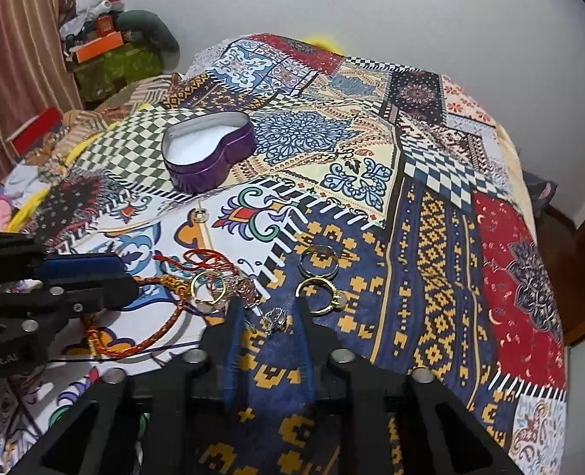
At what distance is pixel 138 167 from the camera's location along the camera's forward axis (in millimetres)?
274

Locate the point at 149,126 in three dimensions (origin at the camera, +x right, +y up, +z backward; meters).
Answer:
(-0.197, 0.158, -0.310)

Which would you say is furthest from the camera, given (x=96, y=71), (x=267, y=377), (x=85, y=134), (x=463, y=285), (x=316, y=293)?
(x=96, y=71)

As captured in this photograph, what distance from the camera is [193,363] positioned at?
0.071m

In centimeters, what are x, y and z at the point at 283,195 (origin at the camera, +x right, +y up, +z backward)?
(-0.6, 3.0, -18.6)

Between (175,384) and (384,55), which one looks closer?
(175,384)

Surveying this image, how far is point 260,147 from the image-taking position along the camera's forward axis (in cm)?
27.3

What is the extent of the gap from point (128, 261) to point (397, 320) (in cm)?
15.9

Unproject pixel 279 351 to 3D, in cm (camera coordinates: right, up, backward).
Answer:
(-0.5, -5.0, -10.9)

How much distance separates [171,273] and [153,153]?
0.220 metres

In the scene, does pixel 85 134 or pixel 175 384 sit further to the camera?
pixel 85 134

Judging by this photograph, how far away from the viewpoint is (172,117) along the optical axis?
0.331 metres

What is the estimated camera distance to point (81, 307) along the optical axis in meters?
0.091

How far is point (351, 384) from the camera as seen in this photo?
65mm

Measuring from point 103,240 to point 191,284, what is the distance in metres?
0.120

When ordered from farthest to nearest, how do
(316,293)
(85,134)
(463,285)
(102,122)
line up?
(102,122) → (85,134) → (463,285) → (316,293)

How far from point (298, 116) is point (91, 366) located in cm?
32.9

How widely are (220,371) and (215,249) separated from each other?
0.297 ft

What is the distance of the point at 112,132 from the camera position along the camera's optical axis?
1.009 feet

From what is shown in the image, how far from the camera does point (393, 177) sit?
0.214 metres

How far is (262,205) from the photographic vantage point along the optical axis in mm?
175

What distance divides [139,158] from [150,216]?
12.1 cm

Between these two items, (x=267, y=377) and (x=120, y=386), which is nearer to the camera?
(x=120, y=386)
